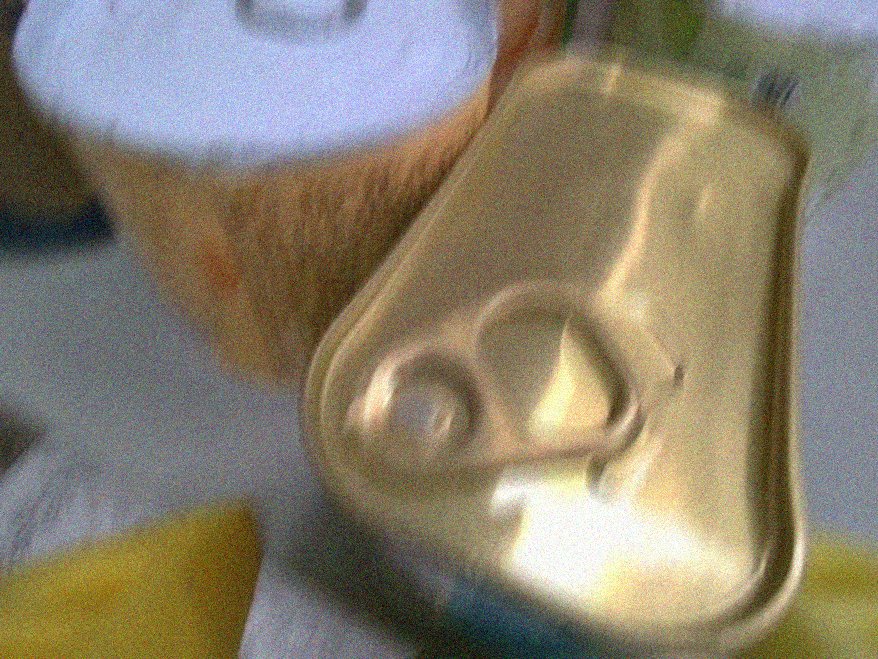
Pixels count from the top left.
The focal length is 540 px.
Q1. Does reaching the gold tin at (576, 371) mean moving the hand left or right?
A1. right

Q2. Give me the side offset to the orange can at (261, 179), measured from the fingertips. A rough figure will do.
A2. left 26 millimeters

